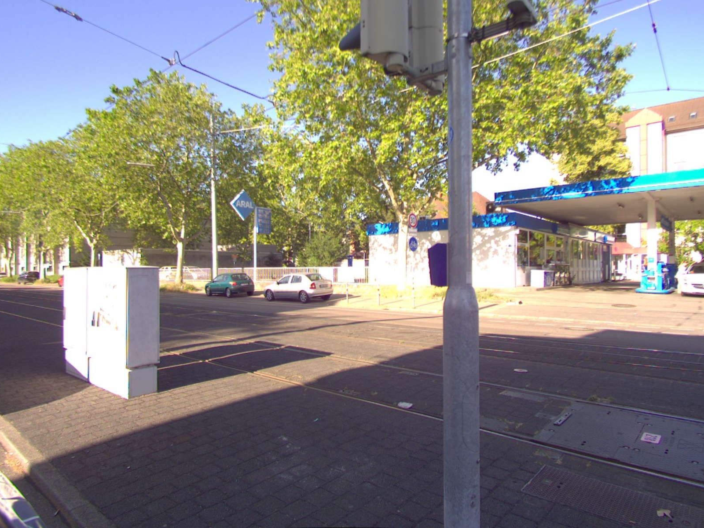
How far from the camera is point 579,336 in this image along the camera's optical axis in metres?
8.96

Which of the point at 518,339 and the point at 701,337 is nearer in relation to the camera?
the point at 518,339

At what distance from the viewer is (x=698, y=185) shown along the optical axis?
18179 mm

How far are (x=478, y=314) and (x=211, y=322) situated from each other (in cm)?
905

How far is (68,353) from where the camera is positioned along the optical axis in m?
7.38

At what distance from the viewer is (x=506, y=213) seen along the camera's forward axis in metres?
23.0

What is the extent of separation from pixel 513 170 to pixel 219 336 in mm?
16558

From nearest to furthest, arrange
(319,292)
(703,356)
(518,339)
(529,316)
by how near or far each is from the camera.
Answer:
(703,356), (518,339), (529,316), (319,292)

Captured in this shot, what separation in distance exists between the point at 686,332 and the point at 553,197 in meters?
12.4

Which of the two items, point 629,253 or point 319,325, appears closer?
point 319,325

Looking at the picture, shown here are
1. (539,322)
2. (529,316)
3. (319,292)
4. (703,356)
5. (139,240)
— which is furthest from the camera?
(139,240)

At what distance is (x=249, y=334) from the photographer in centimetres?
918

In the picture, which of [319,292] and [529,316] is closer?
[529,316]

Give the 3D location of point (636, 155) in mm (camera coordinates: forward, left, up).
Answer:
(50740, -32404, 11996)

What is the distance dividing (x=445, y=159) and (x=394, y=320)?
11001mm

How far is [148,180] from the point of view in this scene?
35753mm

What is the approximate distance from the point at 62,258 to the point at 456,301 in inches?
2526

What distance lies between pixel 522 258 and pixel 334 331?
55.6 feet

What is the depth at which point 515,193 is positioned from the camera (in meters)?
22.7

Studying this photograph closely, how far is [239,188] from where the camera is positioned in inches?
1356

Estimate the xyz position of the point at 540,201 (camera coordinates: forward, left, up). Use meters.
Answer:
(21.94, -9.36, 3.02)

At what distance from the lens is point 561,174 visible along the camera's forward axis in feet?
179

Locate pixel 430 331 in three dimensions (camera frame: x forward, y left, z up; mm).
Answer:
(9594, -1711, -1424)
